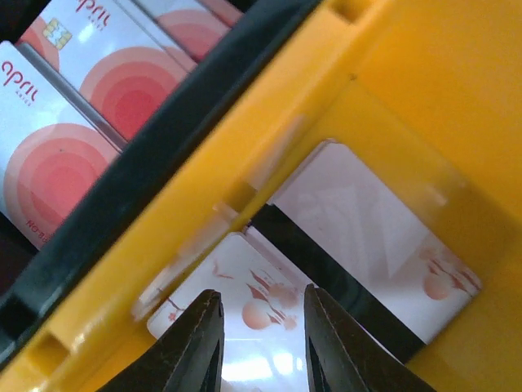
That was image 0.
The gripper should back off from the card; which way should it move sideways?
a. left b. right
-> b
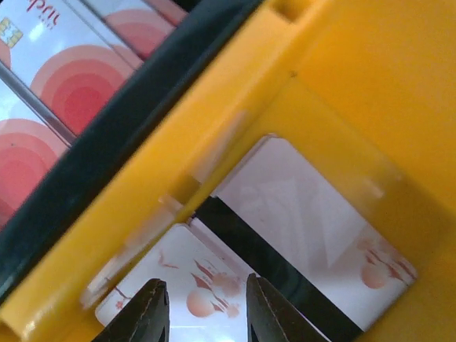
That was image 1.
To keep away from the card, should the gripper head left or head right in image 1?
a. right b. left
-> a
